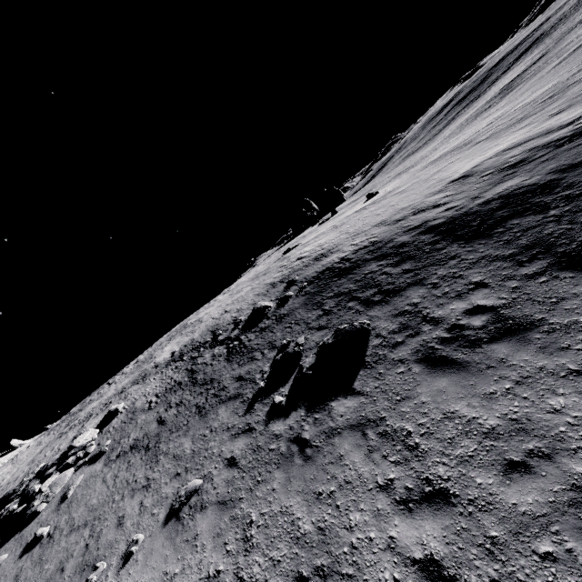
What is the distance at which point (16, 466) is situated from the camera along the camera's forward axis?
72.1 ft

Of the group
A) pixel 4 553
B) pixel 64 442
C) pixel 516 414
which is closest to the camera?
pixel 516 414

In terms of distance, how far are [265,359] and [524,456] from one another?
9371 mm

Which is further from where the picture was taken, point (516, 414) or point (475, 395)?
point (475, 395)

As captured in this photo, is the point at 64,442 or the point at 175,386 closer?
the point at 175,386

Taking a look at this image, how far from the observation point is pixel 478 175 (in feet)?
49.8

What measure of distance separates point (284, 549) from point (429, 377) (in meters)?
4.78

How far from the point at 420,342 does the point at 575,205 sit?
6.19 metres

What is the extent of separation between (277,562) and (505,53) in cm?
10393

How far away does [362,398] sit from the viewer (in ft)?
25.6

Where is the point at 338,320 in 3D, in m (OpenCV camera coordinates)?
(1.94, 1.20, 11.83)

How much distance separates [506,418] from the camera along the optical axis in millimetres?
5277

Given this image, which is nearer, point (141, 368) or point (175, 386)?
point (175, 386)

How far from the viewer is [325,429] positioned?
7.66 m

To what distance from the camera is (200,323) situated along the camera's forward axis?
26422 mm

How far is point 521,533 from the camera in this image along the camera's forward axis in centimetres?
402

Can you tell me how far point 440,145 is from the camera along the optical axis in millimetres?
42812

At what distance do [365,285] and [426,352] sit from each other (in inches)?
217

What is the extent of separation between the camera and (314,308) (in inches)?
553

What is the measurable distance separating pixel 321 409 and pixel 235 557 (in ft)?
12.3

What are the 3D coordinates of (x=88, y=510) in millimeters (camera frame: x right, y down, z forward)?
(-7306, 7930, 10508)

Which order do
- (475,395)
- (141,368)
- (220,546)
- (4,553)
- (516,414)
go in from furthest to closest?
(141,368), (4,553), (220,546), (475,395), (516,414)

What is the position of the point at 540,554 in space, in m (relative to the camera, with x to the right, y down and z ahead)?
(3.23, 3.41, 3.77)
